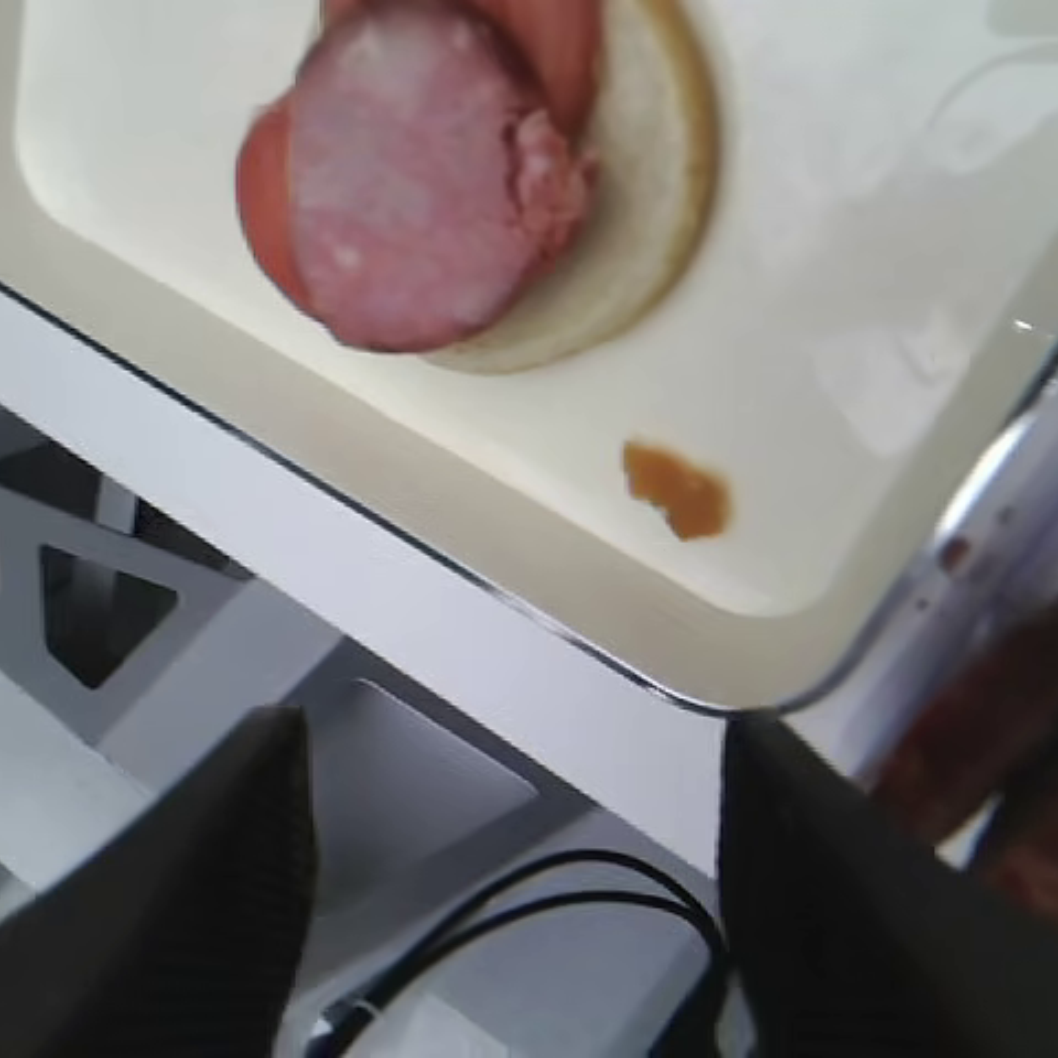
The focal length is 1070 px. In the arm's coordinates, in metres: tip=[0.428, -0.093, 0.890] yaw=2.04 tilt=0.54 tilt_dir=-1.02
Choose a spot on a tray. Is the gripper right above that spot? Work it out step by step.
Tray: pixel (944, 170)
Spot straight below the gripper: (811, 464)
Error right in the picture ≈ 0.015 m
Error up in the picture ≈ 0.056 m
Picture right, in the arm's axes = (cos(yaw), sin(yaw)) = (cos(2.04), sin(2.04)) = (-0.452, 0.892)
Picture up, in the arm's axes = (-sin(yaw), cos(yaw)) = (-0.892, -0.452)
Move = error right × picture right + error up × picture up = 0.015 × (-0.452, 0.892) + 0.056 × (-0.892, -0.452) = (-0.057, -0.012) m
New position = tip + move = (0.428, -0.093) + (-0.057, -0.012) = (0.371, -0.105) m
Distance to move = √((-0.057)² + (-0.012)²) = 0.058 m
Lined up (within 0.02 m)? 0.058 ≥ 0.02, so no
